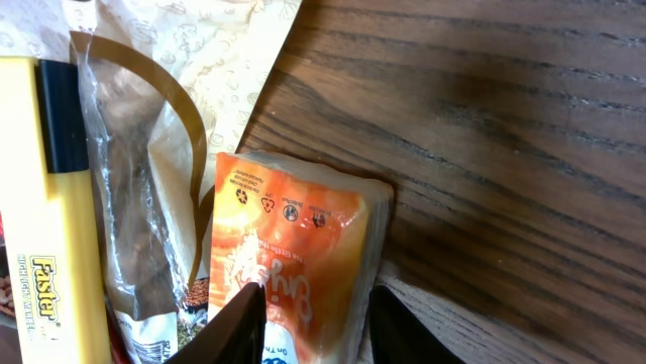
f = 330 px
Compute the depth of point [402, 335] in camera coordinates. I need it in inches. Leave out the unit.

2.5

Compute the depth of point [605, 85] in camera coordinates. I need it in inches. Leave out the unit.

3.0

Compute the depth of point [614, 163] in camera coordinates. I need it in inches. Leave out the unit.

3.0

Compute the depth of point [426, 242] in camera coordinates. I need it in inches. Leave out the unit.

3.9

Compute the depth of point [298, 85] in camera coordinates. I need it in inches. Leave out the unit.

4.3

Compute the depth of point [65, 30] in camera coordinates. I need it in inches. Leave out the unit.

3.7

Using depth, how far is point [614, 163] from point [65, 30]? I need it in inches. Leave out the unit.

5.9

